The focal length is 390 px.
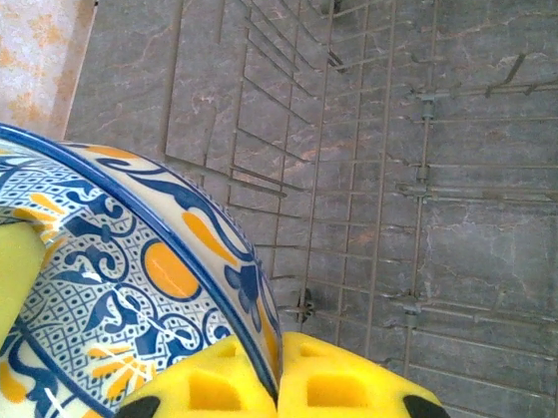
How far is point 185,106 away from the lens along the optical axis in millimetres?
535

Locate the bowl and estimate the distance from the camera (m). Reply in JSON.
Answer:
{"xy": [107, 278], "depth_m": 0.140}

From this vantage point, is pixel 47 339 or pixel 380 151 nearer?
pixel 47 339

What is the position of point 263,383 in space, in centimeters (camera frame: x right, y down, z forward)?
(-0.3, 3.0, 6.8)

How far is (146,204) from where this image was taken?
0.225 ft

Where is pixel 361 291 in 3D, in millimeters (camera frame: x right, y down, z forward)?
(83, 83, 392)

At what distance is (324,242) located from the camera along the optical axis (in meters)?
0.42

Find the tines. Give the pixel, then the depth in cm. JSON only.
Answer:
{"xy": [423, 174], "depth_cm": 37.5}

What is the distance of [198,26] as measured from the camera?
54.1 centimetres

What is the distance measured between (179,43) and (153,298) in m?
0.50

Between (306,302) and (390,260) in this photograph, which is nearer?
(390,260)

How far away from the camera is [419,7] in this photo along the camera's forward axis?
39.7cm

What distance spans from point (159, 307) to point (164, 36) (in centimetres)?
53.6

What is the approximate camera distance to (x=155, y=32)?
58.1 cm

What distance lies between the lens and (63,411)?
135mm

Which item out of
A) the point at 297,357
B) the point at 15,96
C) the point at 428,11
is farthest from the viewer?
the point at 15,96

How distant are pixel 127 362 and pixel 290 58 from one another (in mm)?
408

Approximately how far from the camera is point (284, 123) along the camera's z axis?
0.46 metres

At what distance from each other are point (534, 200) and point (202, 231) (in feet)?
1.14
